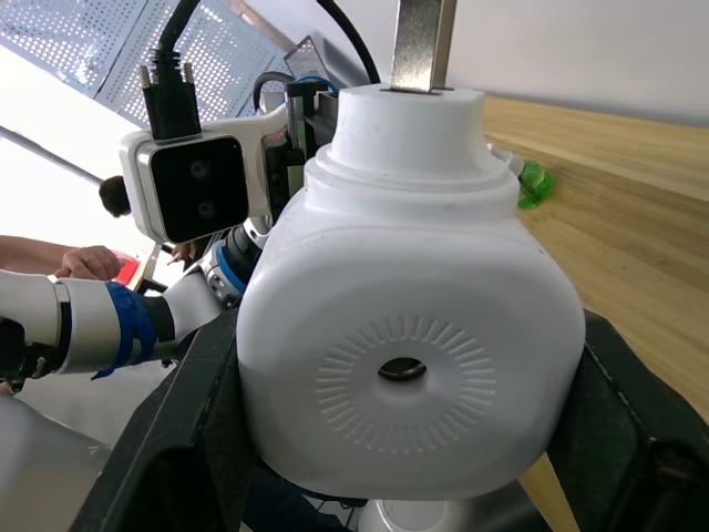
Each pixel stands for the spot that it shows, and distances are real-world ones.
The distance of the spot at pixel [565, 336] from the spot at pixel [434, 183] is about 3.2 centimeters.
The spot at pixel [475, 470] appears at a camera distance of 8.0 centimeters.
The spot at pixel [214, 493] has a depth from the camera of 6.3 centimeters.
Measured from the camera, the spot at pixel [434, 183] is 6.6 centimeters away.
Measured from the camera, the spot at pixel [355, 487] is 8.1 centimeters away.
